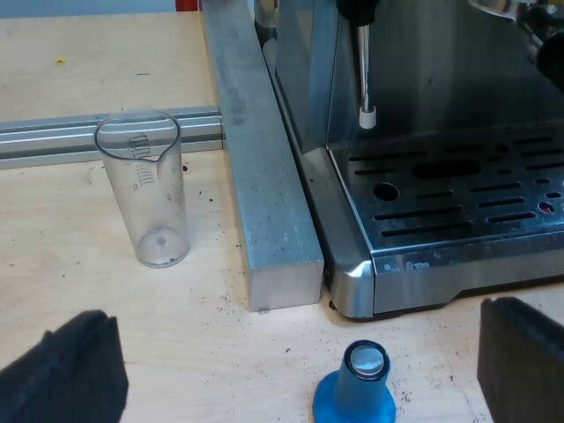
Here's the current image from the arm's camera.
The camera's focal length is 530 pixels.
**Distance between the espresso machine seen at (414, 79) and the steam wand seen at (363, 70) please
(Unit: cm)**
4.6 centimetres.

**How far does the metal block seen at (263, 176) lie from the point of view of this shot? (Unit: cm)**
40.6 centimetres.

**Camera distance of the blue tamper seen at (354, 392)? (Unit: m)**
0.287 metres.

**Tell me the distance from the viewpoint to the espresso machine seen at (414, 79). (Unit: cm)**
39.6 centimetres.

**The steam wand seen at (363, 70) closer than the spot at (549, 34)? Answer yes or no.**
No.

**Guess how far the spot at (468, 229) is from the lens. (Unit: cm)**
37.1 centimetres.

